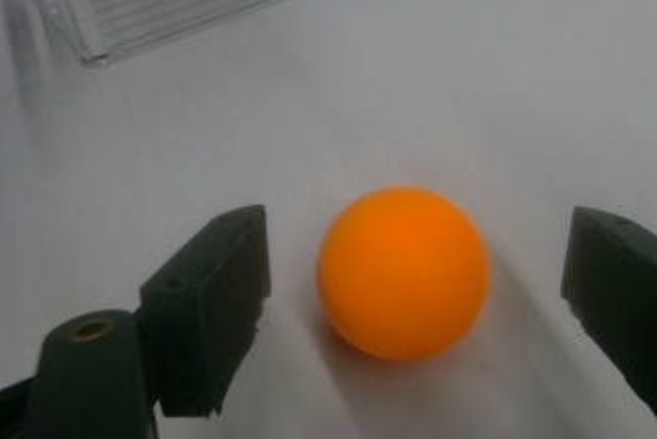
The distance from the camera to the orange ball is 8.7 centimeters.
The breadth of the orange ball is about 3.9 centimeters.
